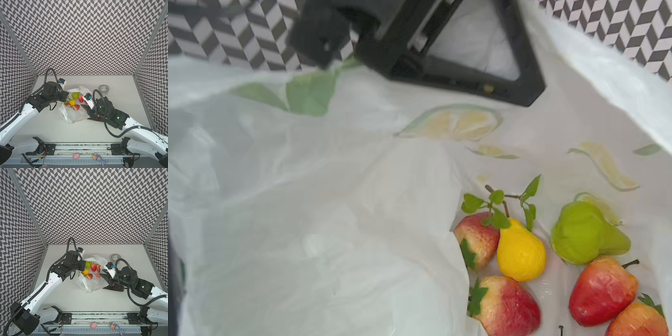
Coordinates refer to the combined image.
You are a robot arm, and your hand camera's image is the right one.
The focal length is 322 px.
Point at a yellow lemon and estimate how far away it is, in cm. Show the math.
Position in the image: (522, 251)
Edges: (503, 273), (535, 235)
Apparent span = √((535 - 503)² + (273 - 235)²) = 50 px
True span ≈ 5.4 cm
Depth = focal length × true span / apparent span = 322 × 5.4 / 50 = 34.8 cm
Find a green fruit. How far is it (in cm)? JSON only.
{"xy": [581, 232], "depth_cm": 35.9}
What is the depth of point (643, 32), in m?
0.534
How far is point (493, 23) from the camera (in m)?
0.149
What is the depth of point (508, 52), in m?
0.153
